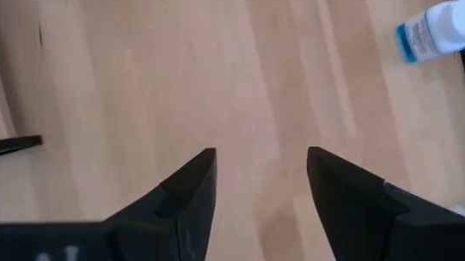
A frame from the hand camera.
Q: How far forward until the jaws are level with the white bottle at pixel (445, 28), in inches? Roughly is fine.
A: The white bottle at pixel (445, 28) is 7 inches ahead.
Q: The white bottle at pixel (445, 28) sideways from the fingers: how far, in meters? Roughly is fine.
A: 0.19 meters right, roughly.
